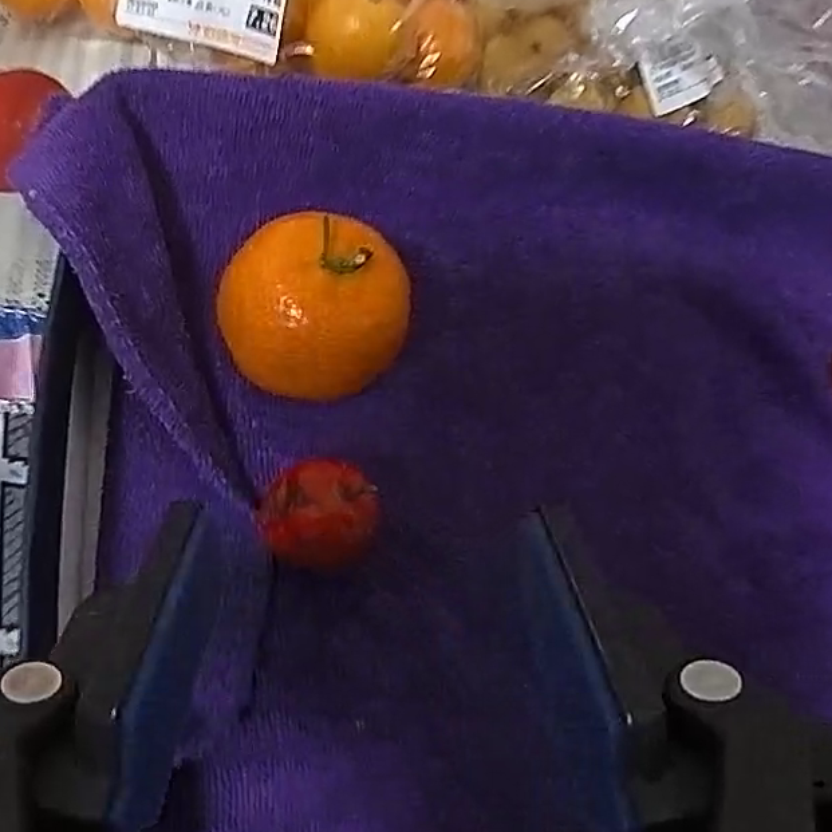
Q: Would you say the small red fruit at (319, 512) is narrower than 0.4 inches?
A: no
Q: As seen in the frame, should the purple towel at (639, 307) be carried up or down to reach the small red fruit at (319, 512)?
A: down
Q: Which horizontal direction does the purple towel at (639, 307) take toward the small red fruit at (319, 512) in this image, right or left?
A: left
